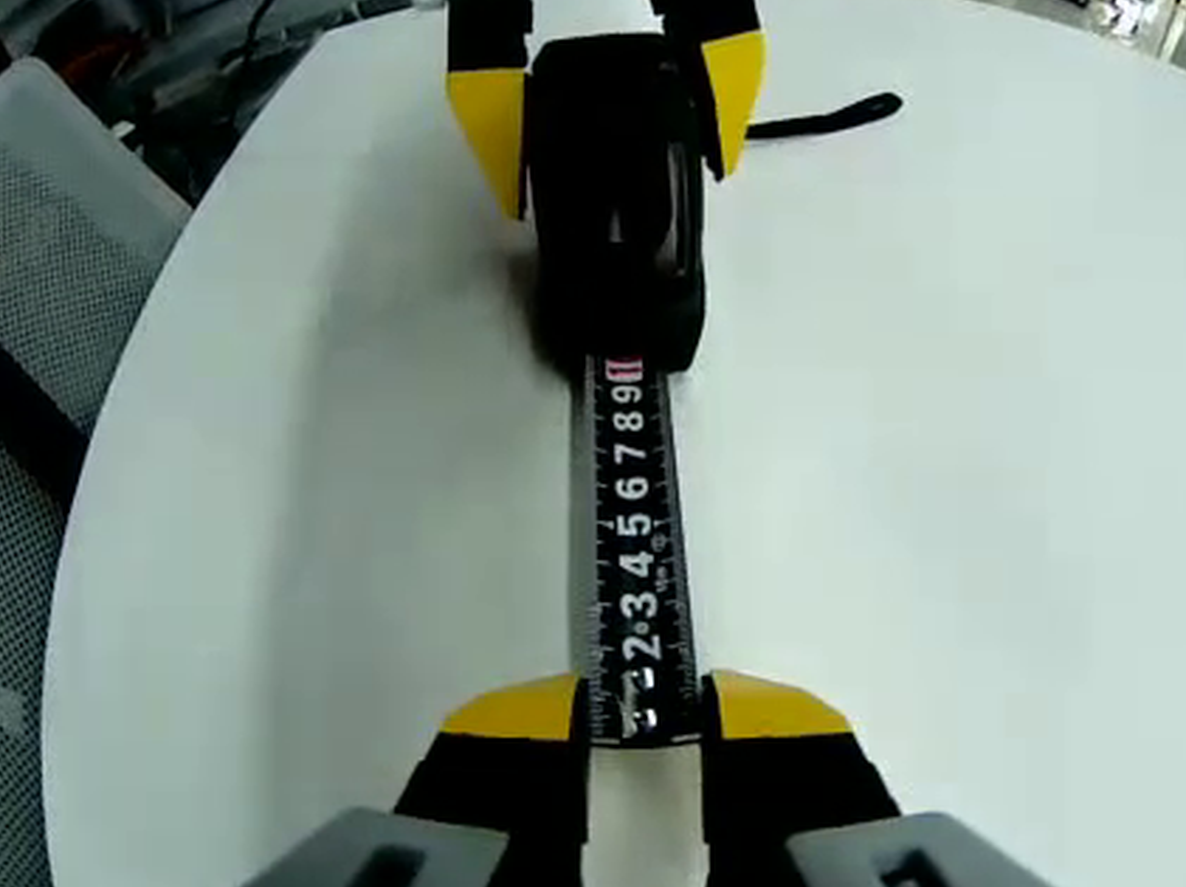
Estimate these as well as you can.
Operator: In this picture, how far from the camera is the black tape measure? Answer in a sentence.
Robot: The black tape measure sits about 123 mm away.
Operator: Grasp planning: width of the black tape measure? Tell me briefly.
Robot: About 21 mm, judging by the image.
